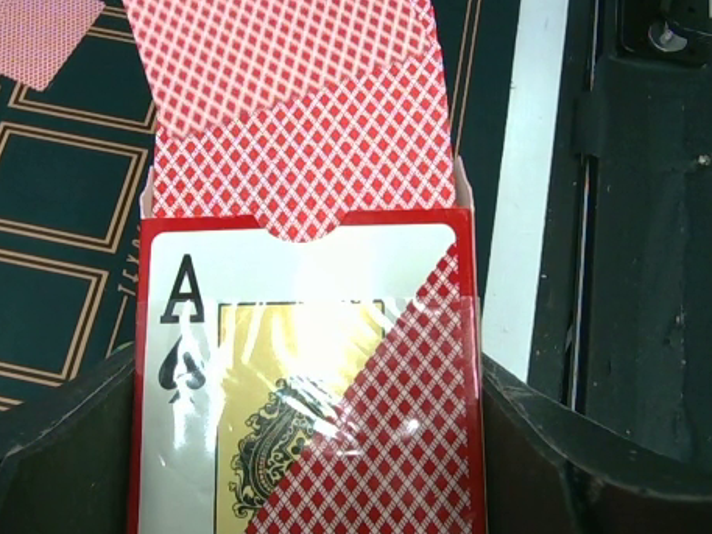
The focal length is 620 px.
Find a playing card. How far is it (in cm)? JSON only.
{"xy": [284, 10], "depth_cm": 13.5}
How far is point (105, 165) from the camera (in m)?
0.42
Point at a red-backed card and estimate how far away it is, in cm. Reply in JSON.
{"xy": [360, 142], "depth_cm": 12.5}
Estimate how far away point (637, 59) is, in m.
0.47
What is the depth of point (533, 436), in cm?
8.5
